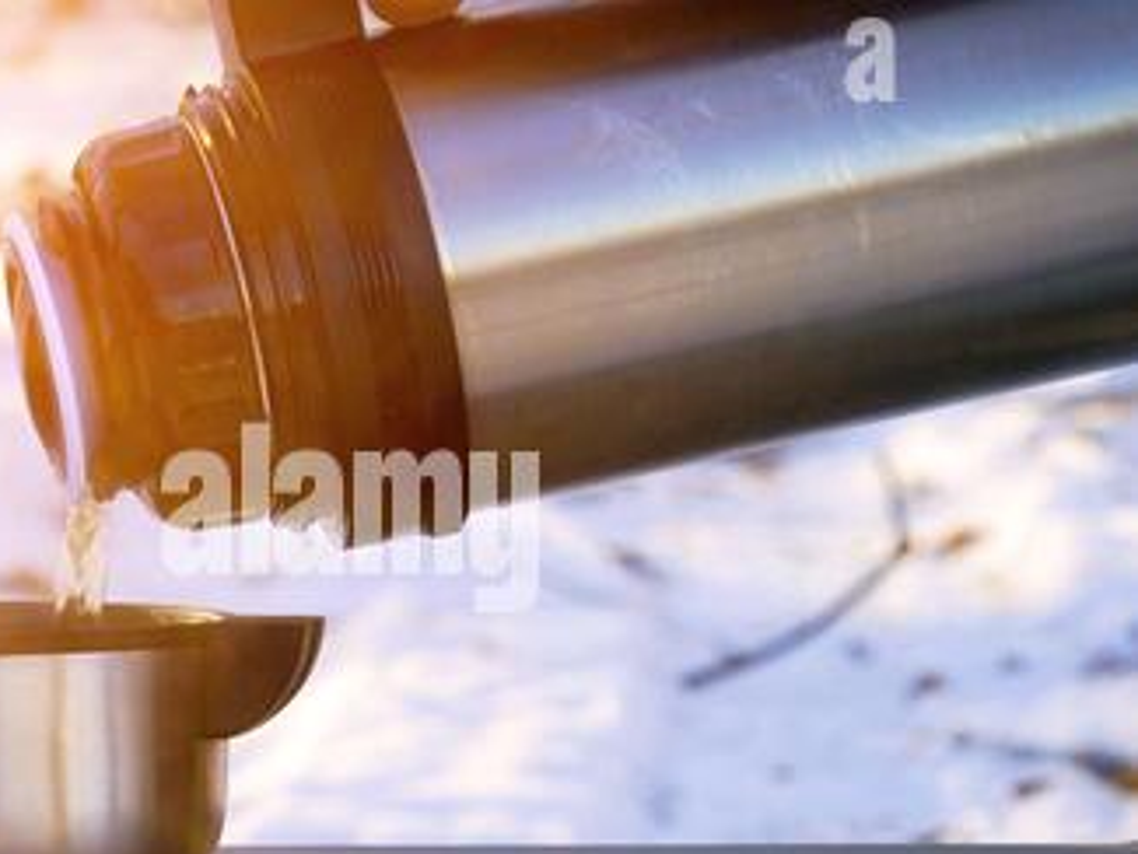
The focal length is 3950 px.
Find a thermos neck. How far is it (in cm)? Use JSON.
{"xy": [239, 288], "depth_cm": 72.3}
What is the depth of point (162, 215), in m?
0.729
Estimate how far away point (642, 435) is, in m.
0.771
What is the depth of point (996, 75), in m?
0.771
